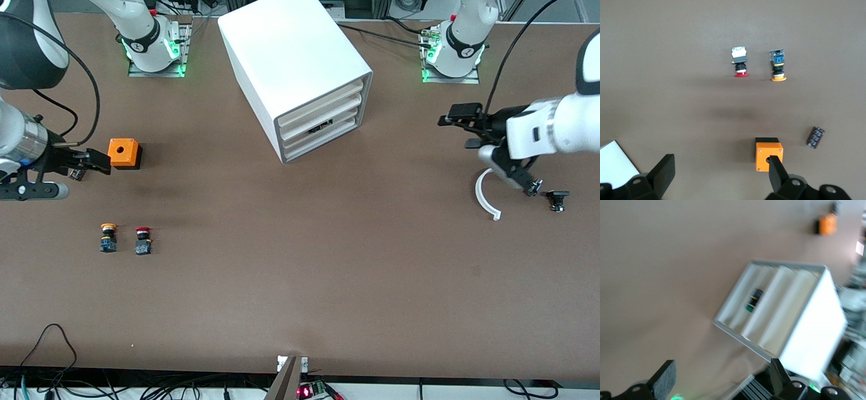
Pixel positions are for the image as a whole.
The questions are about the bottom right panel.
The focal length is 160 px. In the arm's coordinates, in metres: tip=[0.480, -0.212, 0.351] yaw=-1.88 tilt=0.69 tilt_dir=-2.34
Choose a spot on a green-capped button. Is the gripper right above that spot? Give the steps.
Green-capped button: at (752, 301)
Going straight down, the gripper lands at: (650, 287)
Offset right in the image ≈ 0.278 m
Offset up in the image ≈ -0.080 m
Image right, in the arm's axes = (cos(yaw), sin(yaw)) = (cos(-1.88), sin(-1.88)) = (-0.304, -0.953)
Image up, in the arm's axes = (-sin(yaw), cos(yaw)) = (0.953, -0.304)
Move = offset right · image right + offset up · image up = 0.278 · (-0.304, -0.953) + (-0.080) · (0.953, -0.304) = (-0.161, -0.241) m
Goal = tip + move = (0.480, -0.212) + (-0.161, -0.241) = (0.319, -0.453) m
Length of the move = √((-0.161)² + (-0.241)²) = 0.290 m
Lined up (within 0.02 m)? 0.290 ≥ 0.02, so no
